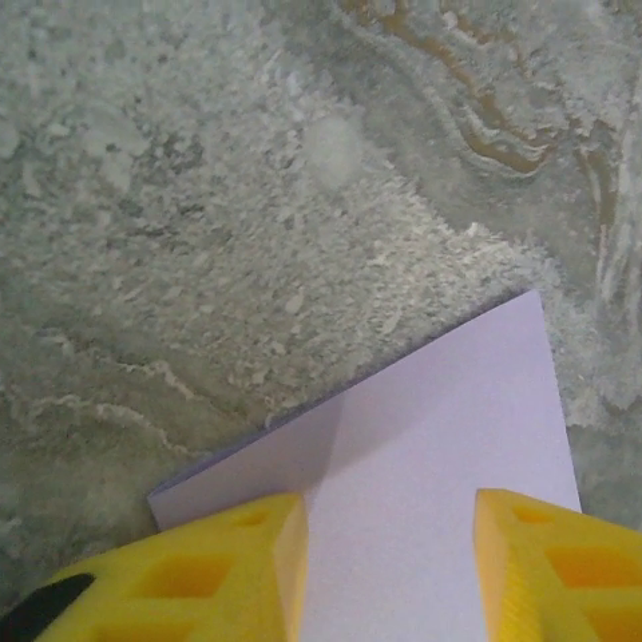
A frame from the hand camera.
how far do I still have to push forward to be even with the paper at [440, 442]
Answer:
1.1 inches
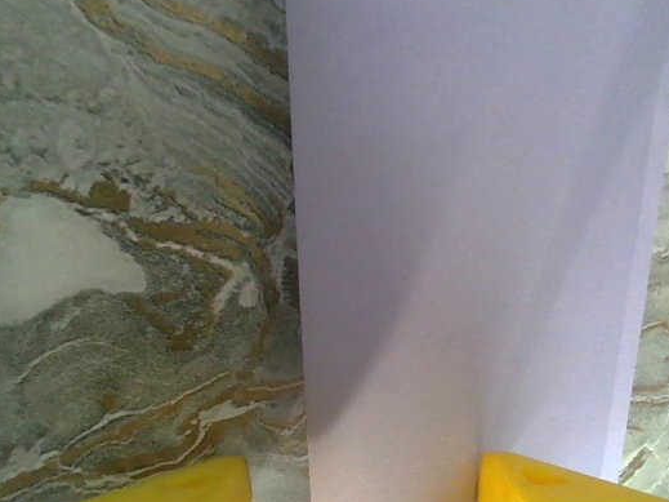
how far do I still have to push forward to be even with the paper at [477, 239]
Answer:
0.9 inches
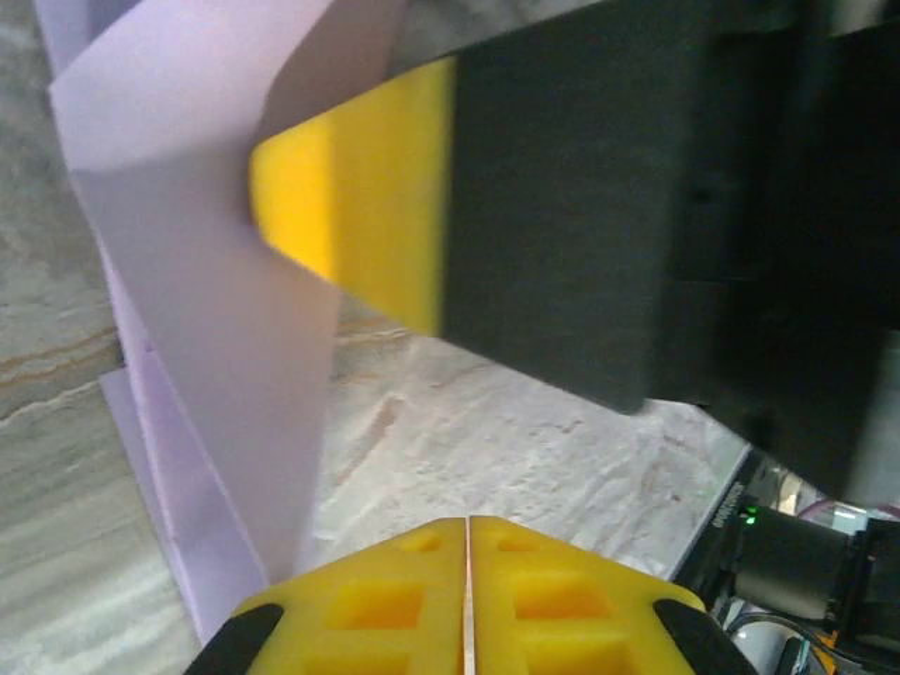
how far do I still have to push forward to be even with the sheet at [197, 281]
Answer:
0.7 inches
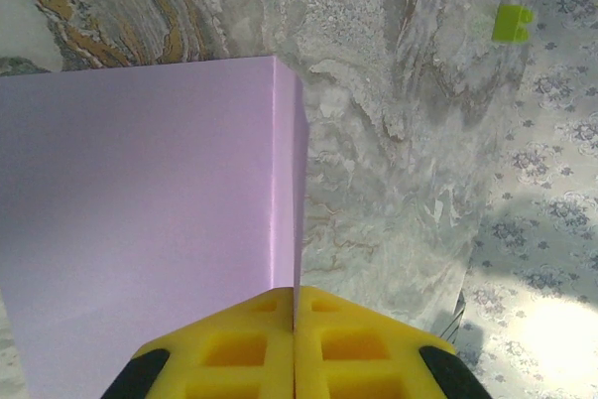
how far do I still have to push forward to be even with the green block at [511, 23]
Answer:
11.9 inches
